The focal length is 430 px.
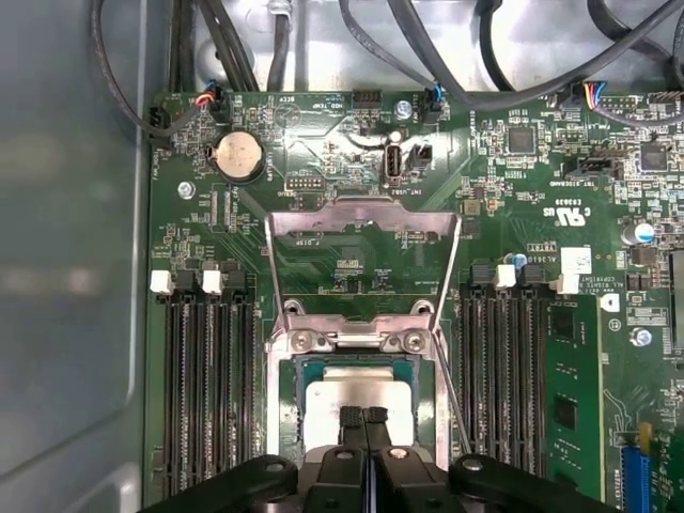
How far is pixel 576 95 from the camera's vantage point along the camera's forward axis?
17.4 cm

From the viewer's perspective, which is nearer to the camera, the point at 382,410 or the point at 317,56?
the point at 382,410

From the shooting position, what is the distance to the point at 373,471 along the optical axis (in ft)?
0.38

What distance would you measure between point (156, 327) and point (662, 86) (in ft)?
0.82

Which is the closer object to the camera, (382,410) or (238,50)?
(382,410)

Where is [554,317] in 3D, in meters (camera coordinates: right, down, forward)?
(0.085, 0.023, 0.167)

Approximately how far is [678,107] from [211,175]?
0.682 feet

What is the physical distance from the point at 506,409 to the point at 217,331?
125mm

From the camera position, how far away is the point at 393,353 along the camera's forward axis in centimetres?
17.5

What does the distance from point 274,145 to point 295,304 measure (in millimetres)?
69

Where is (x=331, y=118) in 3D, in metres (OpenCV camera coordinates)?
(-0.003, -0.063, 0.186)

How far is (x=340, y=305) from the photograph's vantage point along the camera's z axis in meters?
0.18

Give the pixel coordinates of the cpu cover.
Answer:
[363,222]

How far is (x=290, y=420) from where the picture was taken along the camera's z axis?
0.578ft

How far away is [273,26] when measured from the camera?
206 mm

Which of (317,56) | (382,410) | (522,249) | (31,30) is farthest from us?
(317,56)

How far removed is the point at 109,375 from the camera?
0.16 m

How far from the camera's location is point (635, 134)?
0.605 feet
